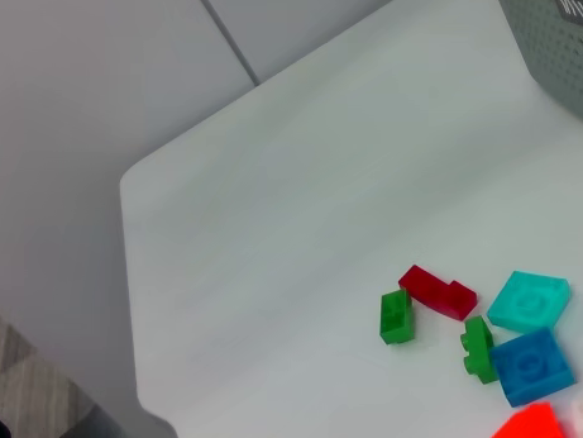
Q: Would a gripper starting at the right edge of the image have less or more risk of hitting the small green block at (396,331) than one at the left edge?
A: more
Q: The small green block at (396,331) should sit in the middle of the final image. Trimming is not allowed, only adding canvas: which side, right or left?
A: right
